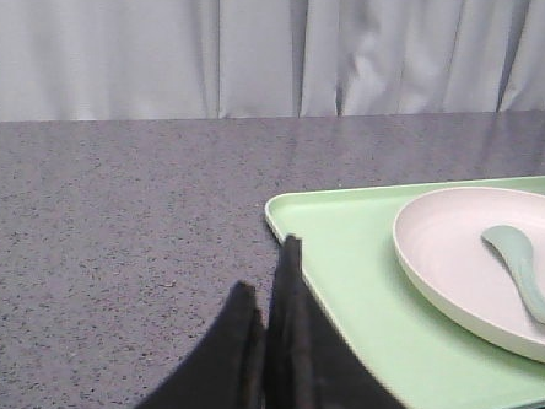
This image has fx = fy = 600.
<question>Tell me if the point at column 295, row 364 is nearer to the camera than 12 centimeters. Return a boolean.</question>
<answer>true</answer>
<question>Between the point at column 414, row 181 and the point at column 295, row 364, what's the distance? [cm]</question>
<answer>56.3 centimeters</answer>
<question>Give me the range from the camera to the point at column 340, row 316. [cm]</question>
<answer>40.5 centimeters</answer>
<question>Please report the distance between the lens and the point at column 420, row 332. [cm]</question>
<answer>39.8 centimeters</answer>
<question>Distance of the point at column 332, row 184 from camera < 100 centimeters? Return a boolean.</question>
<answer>true</answer>
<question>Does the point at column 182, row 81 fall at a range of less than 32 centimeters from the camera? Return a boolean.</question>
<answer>false</answer>
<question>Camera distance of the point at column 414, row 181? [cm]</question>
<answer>62.5 centimeters</answer>
